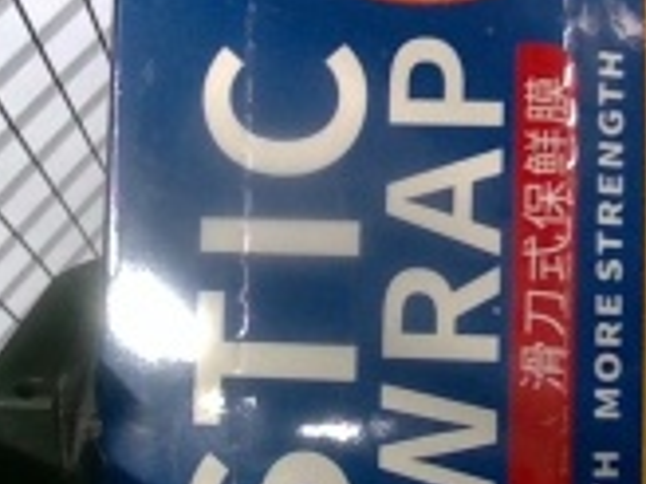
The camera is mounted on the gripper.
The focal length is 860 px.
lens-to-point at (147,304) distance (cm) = 6.5
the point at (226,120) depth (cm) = 6.5
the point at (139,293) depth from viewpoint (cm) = 6.5
